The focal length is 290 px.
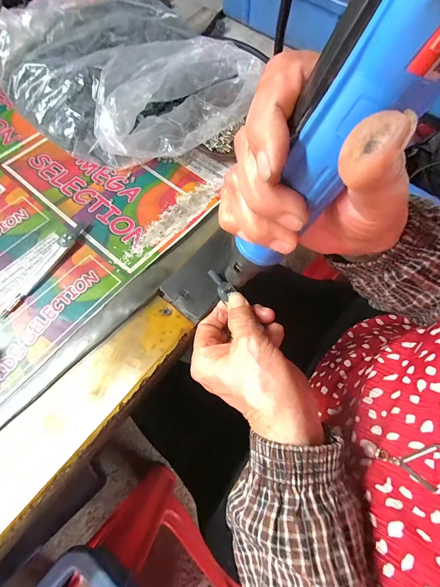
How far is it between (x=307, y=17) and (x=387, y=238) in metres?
0.40

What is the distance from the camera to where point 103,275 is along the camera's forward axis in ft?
0.90

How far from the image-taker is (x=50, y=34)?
0.34m

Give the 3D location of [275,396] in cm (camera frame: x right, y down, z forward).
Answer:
(3.5, 6.5, 18.4)

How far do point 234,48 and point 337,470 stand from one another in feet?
1.50

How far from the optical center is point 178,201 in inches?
12.24

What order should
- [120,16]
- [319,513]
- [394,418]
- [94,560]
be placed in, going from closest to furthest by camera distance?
1. [319,513]
2. [394,418]
3. [94,560]
4. [120,16]

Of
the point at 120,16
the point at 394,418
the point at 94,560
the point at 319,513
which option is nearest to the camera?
the point at 319,513

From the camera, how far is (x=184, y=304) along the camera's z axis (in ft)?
0.84

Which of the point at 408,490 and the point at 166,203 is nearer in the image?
the point at 408,490

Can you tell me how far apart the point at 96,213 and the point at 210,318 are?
16.9 centimetres

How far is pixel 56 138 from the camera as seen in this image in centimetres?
33.1

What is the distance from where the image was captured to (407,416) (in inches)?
8.29

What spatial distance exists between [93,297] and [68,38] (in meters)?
0.33

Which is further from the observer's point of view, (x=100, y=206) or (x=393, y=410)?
(x=100, y=206)

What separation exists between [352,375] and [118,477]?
744 mm

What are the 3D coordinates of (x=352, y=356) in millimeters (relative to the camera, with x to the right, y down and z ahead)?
(144, 68, 316)

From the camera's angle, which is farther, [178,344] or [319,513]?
[178,344]

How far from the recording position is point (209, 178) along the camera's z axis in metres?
0.33

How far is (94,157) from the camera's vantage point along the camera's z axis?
0.32 meters

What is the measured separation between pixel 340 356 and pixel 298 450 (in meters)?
0.19

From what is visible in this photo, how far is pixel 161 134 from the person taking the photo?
1.014ft

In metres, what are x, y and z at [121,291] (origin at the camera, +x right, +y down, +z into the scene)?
(-0.089, -0.003, 0.264)
